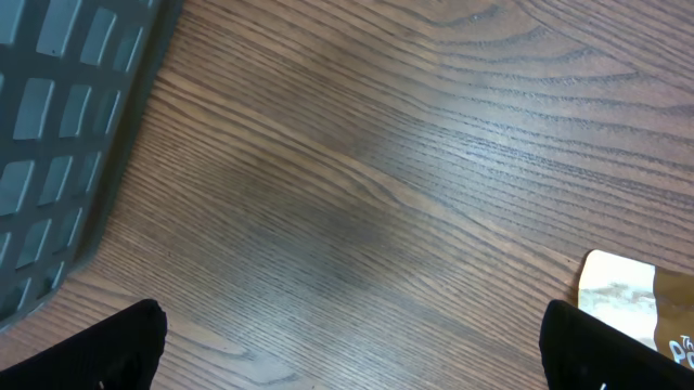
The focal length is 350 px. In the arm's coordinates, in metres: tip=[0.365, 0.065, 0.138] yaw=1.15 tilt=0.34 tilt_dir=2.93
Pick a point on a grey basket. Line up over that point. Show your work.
Grey basket: at (76, 42)
Where the gripper would land: (362, 217)
Gap right in the picture ≈ -0.121 m
Gap up in the picture ≈ 0.090 m
Picture right, in the arm's axes = (cos(yaw), sin(yaw)) = (cos(1.15), sin(1.15)) = (0.408, 0.913)
Picture up, in the arm's axes = (-sin(yaw), cos(yaw)) = (-0.913, 0.408)
Move = gap right · picture right + gap up · picture up = -0.121 · (0.408, 0.913) + 0.090 · (-0.913, 0.408) = (-0.132, -0.074) m
Goal = tip + move = (0.365, 0.065) + (-0.132, -0.074) = (0.233, -0.009) m
Distance to move = √((-0.132)² + (-0.074)²) = 0.151 m
Lined up to begin with (within 0.02 m)? 0.151 ≥ 0.02, so no
